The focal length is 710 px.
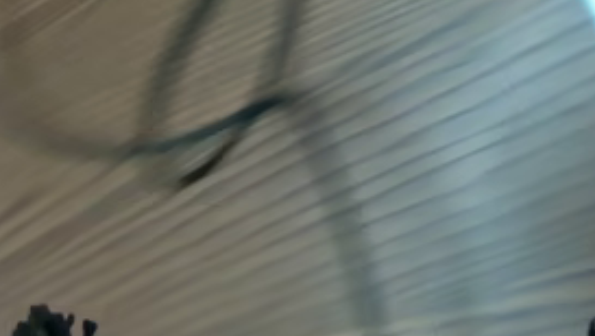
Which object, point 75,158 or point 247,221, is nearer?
point 247,221

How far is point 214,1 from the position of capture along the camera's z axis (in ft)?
1.175

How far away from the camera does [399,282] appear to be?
32.9 cm

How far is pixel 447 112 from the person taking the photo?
0.314 m

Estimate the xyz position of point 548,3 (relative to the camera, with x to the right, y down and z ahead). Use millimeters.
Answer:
(108, -71, 292)

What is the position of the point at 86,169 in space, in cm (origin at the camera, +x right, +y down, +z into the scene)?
(-11.4, 0.0, 39.8)

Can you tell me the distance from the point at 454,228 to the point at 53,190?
22.5cm

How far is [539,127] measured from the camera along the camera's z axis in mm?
298

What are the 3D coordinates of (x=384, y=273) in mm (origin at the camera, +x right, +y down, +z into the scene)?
(41, 48, 332)

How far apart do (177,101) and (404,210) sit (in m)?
0.131

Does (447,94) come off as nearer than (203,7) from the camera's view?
Yes

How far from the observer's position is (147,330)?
38.8 cm

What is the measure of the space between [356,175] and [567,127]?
0.323 feet

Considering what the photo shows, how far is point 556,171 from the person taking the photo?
29.7 cm

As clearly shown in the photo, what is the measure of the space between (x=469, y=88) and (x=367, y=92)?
0.158ft

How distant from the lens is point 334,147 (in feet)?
1.107

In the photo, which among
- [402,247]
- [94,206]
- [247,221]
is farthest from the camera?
[94,206]

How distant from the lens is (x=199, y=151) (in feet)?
1.206

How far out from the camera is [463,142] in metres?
0.312

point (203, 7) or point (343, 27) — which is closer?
point (343, 27)

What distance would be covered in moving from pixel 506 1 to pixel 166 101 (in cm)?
18.0

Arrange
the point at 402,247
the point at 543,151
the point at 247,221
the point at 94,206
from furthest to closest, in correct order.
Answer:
the point at 94,206, the point at 247,221, the point at 402,247, the point at 543,151

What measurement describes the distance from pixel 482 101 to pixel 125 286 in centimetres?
21.3
